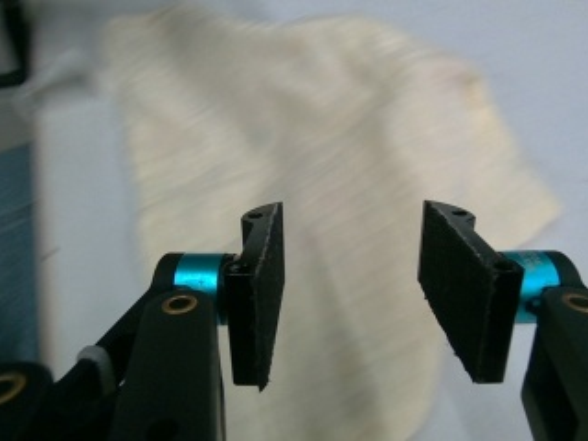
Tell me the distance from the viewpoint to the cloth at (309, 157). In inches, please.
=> 9.0in
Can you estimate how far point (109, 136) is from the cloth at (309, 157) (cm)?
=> 12.3cm
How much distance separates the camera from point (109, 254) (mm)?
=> 199mm
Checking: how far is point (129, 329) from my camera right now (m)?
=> 0.070m
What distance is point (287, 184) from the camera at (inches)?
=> 8.6in
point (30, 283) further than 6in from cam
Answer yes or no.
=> Yes
